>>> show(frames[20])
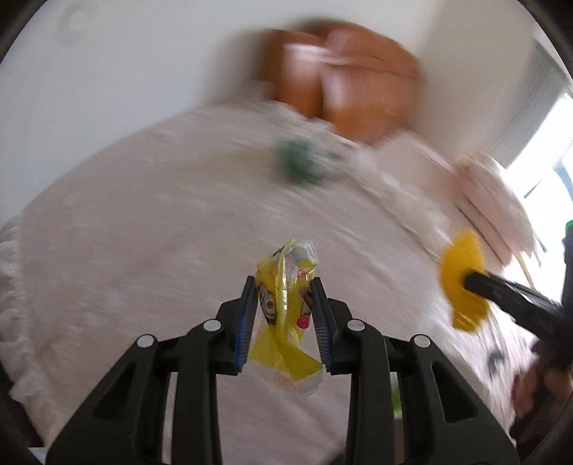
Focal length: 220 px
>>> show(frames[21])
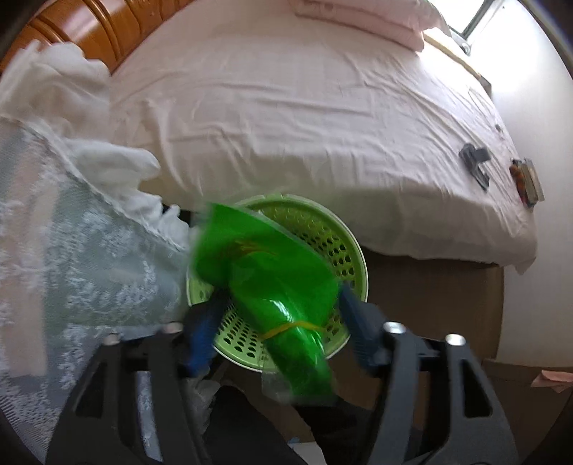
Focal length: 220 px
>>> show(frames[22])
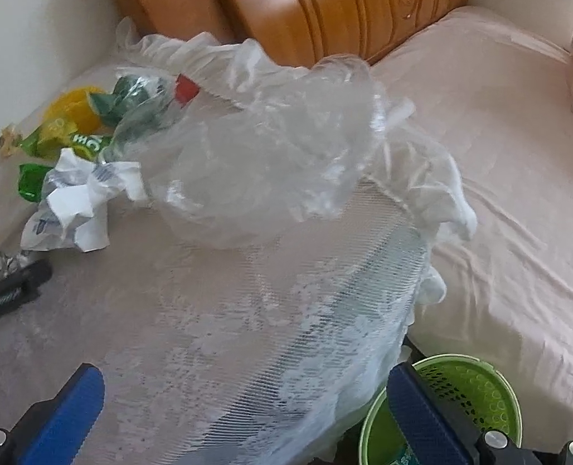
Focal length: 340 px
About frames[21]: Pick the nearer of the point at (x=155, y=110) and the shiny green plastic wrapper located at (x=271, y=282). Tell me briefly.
Should be the shiny green plastic wrapper located at (x=271, y=282).
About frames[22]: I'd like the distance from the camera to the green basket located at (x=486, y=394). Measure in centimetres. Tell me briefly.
Somewhere near 45.0 cm.
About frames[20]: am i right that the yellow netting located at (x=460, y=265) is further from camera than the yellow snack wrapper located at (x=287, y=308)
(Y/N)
Y
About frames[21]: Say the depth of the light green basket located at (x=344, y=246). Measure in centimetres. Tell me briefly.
Its depth is about 34.8 cm.
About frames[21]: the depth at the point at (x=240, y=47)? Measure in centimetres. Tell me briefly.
Somewhere near 47.5 cm.
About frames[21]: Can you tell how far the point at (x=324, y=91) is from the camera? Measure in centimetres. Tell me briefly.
That's 45.0 cm.
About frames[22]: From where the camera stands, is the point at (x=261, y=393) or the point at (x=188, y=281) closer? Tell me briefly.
It looks like the point at (x=261, y=393) is nearer.
